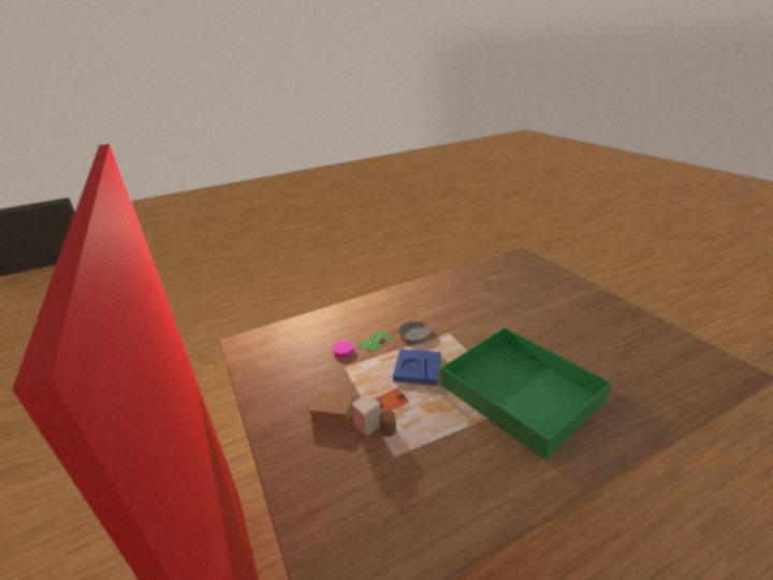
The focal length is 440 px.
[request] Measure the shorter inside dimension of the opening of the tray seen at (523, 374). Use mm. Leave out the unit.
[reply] 223
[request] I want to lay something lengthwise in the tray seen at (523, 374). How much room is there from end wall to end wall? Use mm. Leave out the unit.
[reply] 273
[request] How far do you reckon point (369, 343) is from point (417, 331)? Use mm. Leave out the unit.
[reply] 135
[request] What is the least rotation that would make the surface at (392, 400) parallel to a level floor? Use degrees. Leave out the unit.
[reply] 0
